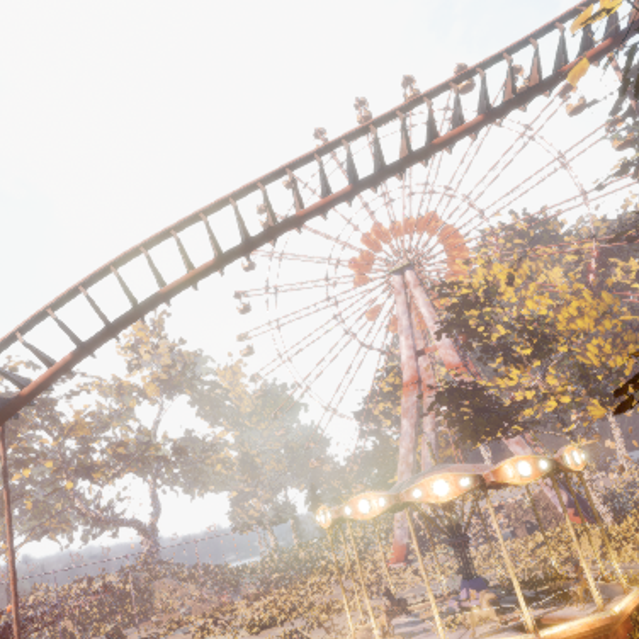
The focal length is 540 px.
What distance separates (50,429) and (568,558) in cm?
4797

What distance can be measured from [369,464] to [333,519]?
48.7 meters

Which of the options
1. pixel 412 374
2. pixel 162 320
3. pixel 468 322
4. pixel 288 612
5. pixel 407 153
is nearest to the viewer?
pixel 407 153

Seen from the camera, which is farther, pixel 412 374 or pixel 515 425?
pixel 412 374

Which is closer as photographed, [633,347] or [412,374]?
[633,347]

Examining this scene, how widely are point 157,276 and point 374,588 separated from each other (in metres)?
29.5

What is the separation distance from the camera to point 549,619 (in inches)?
538

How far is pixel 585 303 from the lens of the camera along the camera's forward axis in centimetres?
3579

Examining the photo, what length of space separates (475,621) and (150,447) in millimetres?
45913

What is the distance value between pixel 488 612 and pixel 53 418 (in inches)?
1764

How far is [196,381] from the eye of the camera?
229 feet

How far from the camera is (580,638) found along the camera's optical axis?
12.3 metres

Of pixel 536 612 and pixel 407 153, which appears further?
pixel 407 153

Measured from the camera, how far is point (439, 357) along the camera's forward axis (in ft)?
186

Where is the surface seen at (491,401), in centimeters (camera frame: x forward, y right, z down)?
(3959, 1193, 607)

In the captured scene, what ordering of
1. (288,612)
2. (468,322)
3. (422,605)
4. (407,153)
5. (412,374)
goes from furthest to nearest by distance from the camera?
(412,374), (468,322), (288,612), (422,605), (407,153)

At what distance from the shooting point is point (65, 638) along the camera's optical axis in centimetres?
4319

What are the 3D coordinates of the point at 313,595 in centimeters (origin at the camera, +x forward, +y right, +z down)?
(3555, -51, 1895)

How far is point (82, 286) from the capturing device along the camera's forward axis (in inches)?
529

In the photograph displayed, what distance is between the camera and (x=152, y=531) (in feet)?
195

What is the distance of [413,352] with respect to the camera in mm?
52733

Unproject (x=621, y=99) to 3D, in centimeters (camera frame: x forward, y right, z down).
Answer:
(3919, 1913, -1388)

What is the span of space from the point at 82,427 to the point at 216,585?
21.8 m
